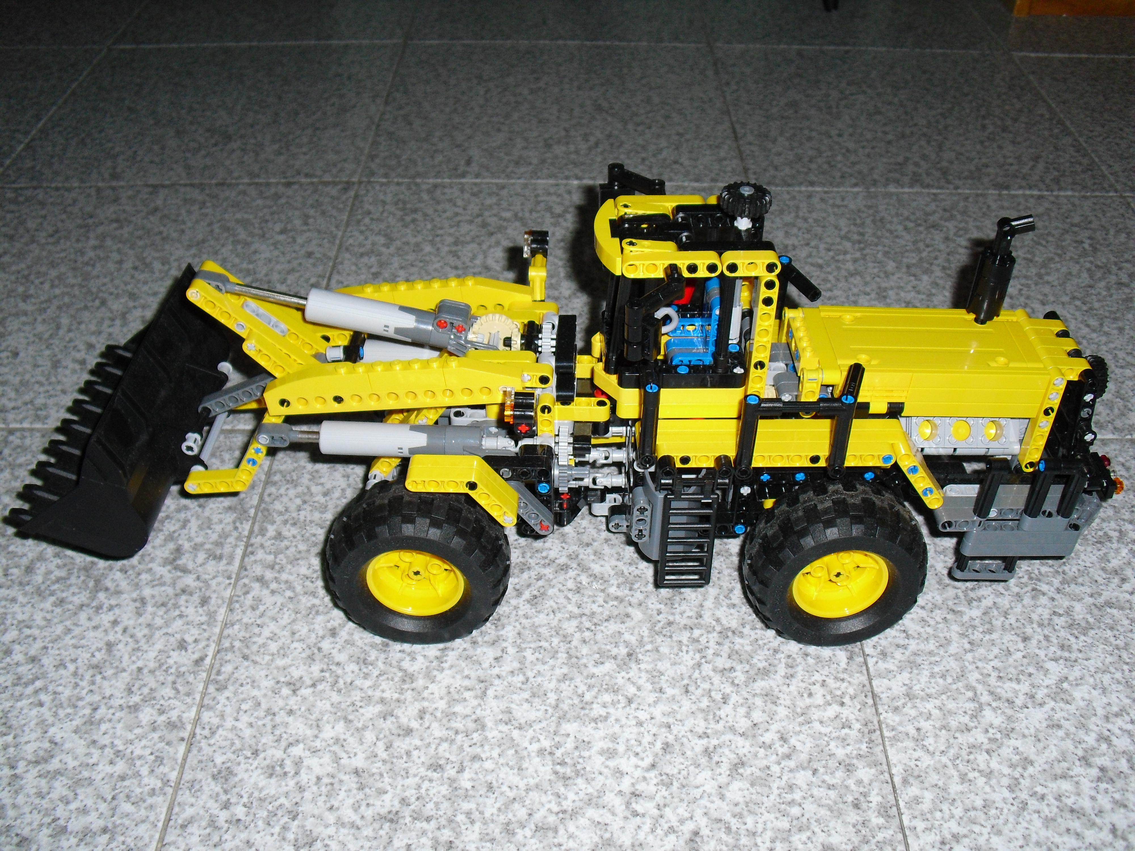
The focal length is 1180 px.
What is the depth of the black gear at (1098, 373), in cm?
53.6
